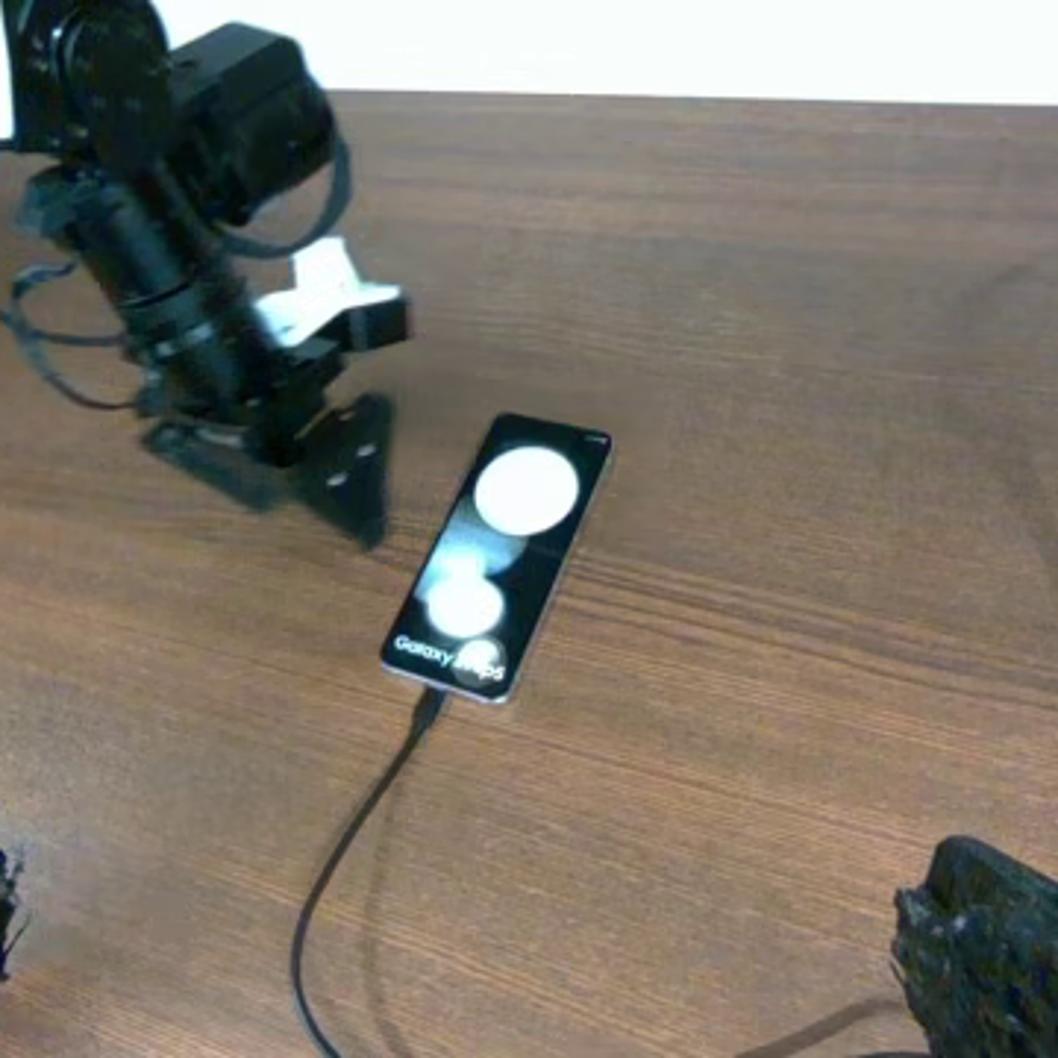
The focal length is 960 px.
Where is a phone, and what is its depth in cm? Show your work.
Location: (486, 583)
Endpoints: (444, 529), (558, 577)
Size in pixels = √((558 − 444)² + (577 − 529)²) = 124 px
True size ≈ 6.8 cm
Depth = focal length × true size / size in pixels = 960 × 6.8 / 124 = 52.6 cm
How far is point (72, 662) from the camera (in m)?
0.521
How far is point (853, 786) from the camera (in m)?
0.405
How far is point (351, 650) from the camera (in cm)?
49.1
